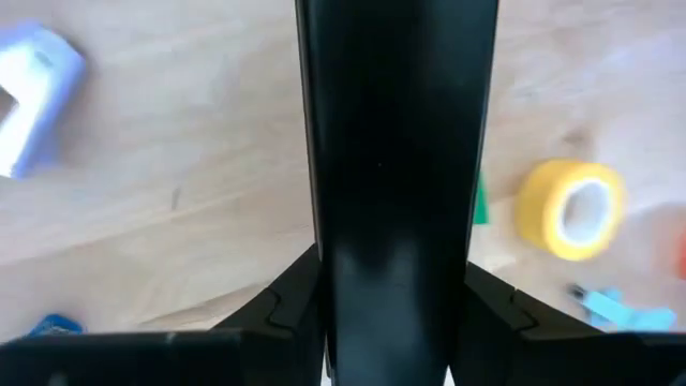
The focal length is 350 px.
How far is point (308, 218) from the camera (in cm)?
18.4
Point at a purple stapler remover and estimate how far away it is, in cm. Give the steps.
Location: (41, 63)
Edges: (42, 27), (42, 148)
Size in the image = 148 - 27 = 121 px
Physical size ≈ 4.8 cm
Depth = focal length · physical size / size in the image = 350 · 4.8 / 121 = 13.9 cm
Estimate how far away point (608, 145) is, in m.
0.242
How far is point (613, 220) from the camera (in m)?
0.218
